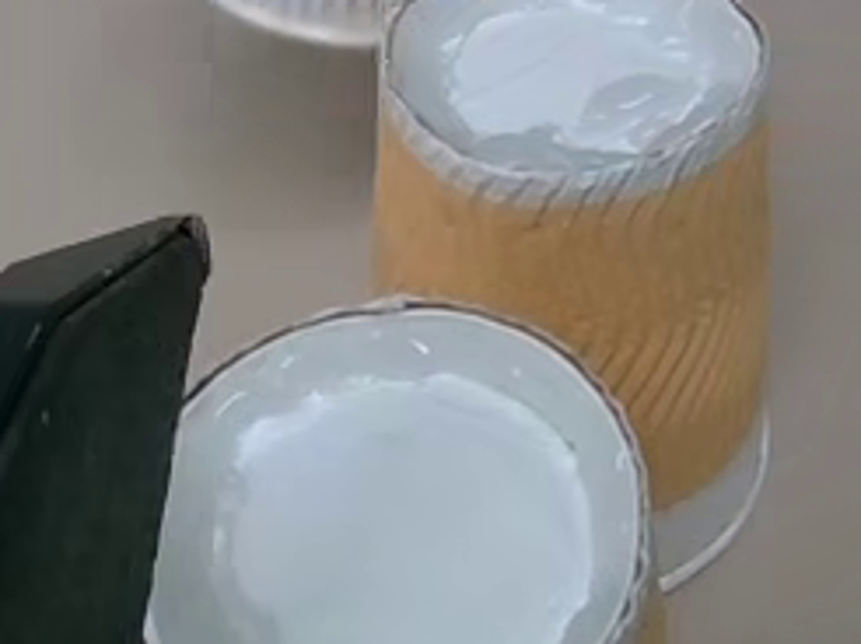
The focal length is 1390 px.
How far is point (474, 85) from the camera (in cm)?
18.5
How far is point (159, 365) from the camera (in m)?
0.095
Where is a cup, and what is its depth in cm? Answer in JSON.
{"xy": [568, 85], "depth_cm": 18.5}
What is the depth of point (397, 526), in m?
0.136
